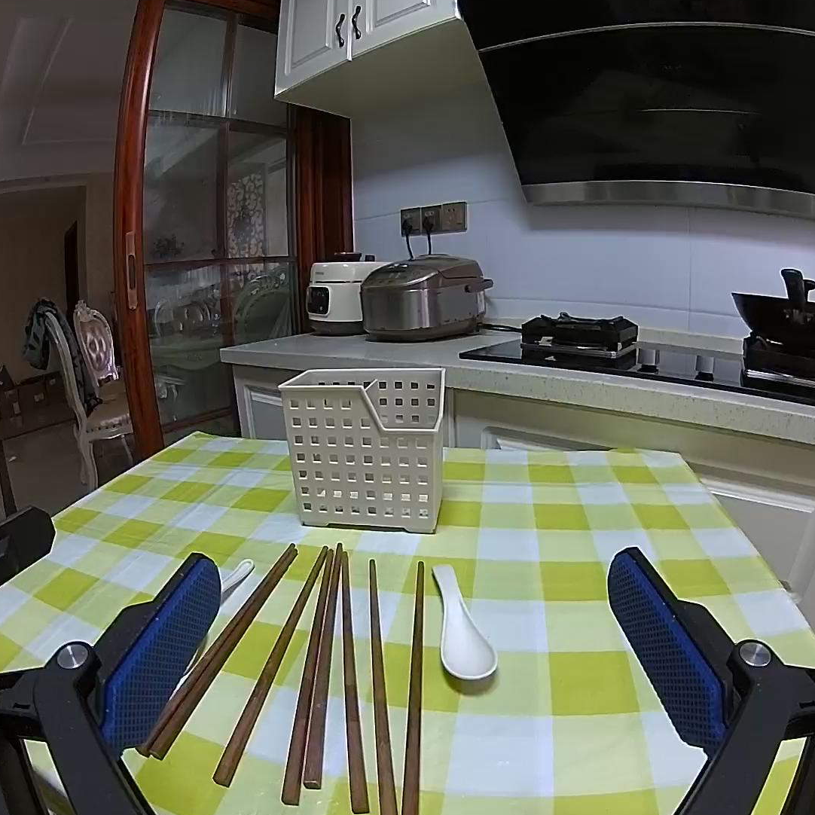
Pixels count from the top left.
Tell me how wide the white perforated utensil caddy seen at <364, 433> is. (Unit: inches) About 5.8 in
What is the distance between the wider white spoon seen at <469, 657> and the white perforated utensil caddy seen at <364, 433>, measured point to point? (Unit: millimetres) About 222 mm
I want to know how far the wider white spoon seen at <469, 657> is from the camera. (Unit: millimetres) About 270 mm
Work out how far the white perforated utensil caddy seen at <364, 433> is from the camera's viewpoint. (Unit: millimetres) About 421 mm
